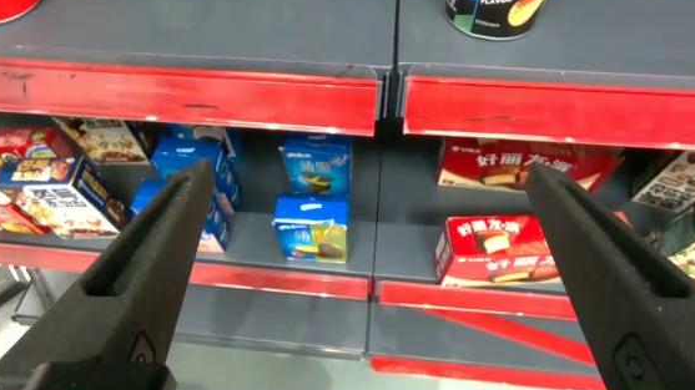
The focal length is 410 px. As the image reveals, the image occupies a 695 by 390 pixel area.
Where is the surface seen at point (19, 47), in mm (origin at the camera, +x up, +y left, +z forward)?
(109, 244, 296)

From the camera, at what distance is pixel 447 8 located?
297 mm

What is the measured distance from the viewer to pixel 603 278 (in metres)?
0.090

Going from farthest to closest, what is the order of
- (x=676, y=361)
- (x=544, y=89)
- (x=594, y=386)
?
(x=594, y=386) → (x=544, y=89) → (x=676, y=361)

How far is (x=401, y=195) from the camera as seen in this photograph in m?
0.731

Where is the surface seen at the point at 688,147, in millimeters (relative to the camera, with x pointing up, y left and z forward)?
(33, -235, 280)

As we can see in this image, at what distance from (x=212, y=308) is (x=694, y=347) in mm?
1077

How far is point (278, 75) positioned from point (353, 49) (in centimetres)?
5.6

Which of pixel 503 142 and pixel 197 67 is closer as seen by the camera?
pixel 197 67

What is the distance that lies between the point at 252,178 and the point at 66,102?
459mm

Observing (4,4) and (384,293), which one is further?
(384,293)

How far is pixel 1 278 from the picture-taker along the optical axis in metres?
1.104

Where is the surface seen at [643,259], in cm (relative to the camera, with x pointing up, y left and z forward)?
(-1.4, -6.3, 8.7)

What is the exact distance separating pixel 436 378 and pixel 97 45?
1.056m

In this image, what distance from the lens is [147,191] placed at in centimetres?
60.3

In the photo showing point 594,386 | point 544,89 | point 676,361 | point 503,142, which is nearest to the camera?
point 676,361

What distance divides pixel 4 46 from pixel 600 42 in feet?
1.416

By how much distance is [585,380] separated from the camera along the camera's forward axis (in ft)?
3.147

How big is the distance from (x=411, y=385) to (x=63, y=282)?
3.149 ft

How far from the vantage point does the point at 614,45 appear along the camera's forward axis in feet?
0.911

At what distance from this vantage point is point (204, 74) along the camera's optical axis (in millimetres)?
281

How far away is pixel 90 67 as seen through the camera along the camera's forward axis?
0.935 ft
